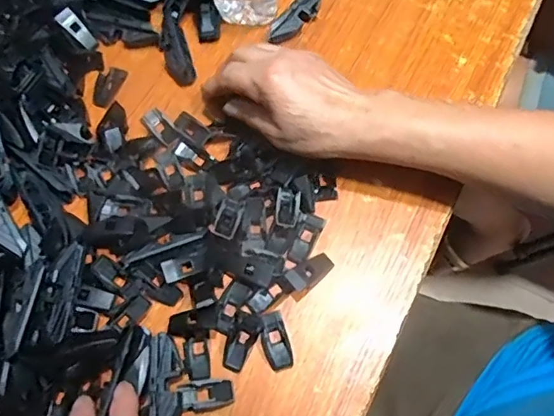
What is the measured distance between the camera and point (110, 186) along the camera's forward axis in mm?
430

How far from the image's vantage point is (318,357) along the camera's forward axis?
371mm

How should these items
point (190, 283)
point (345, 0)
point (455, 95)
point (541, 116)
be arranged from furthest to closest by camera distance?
point (345, 0)
point (455, 95)
point (190, 283)
point (541, 116)

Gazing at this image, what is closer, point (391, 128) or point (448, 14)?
point (391, 128)

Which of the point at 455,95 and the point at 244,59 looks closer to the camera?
the point at 244,59

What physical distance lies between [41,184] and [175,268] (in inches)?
5.61

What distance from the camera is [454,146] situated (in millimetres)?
352

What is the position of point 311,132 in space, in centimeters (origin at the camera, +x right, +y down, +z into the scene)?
(2.5, -5.5, 37.1)

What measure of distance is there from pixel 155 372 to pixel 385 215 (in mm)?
213

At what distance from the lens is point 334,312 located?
1.255 ft

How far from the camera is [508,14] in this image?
476 millimetres

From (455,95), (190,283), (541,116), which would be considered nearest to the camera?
(541,116)

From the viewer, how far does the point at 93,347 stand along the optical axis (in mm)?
367

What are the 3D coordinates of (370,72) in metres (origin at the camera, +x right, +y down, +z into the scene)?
(0.086, -0.125, 0.468)

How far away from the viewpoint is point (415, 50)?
47.1cm

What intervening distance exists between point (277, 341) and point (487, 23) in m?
0.349

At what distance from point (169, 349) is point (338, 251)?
148mm

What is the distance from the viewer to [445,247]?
3.052 feet

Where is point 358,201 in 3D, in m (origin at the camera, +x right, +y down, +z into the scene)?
(0.067, -0.005, 0.417)

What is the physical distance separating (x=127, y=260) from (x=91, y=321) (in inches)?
2.14

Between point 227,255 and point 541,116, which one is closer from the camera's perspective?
point 541,116

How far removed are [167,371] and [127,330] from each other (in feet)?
0.139

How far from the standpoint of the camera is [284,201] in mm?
410
